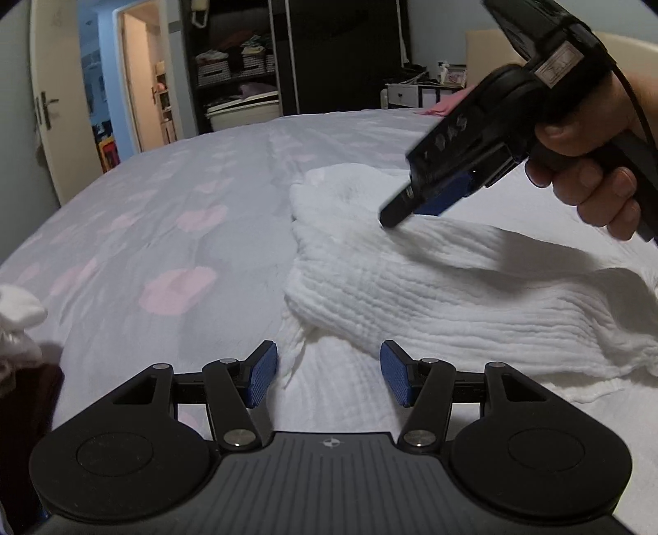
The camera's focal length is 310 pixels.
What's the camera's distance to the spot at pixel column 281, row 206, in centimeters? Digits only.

36.1

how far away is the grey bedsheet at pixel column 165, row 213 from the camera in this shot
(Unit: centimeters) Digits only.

39.5

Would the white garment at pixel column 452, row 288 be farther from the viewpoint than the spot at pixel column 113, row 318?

no

